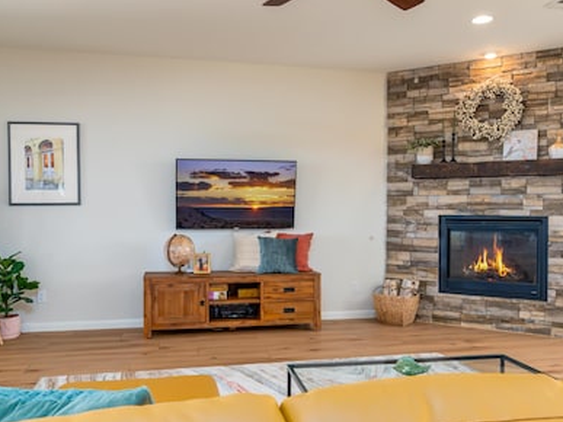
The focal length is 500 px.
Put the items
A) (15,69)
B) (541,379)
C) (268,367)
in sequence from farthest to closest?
(15,69) > (268,367) > (541,379)

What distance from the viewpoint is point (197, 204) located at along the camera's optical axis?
16.5 ft

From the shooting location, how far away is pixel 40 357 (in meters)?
3.96

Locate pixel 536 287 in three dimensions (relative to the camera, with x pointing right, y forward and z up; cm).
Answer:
(250, 493, -75)

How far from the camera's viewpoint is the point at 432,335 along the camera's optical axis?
4752 mm

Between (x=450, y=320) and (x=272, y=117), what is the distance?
9.27 feet

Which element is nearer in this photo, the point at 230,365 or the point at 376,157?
the point at 230,365

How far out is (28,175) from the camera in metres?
4.75

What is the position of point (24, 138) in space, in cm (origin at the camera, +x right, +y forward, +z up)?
(-245, 475, 68)

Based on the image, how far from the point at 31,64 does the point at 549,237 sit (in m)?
5.24

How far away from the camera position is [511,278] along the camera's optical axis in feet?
16.6

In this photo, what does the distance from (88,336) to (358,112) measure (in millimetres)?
3584

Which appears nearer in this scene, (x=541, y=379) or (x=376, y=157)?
(x=541, y=379)

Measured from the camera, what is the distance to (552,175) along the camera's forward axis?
15.8 ft

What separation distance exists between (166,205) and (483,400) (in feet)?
14.6

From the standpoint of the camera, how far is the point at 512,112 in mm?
4932

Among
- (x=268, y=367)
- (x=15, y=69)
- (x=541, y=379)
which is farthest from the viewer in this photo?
(x=15, y=69)

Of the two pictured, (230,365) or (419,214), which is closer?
(230,365)

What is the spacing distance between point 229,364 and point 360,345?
123 centimetres

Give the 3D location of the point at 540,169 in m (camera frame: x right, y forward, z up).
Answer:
(2.46, 4.80, 0.39)

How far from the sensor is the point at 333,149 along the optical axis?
18.0ft

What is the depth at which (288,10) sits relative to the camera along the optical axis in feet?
12.7

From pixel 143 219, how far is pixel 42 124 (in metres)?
1.29
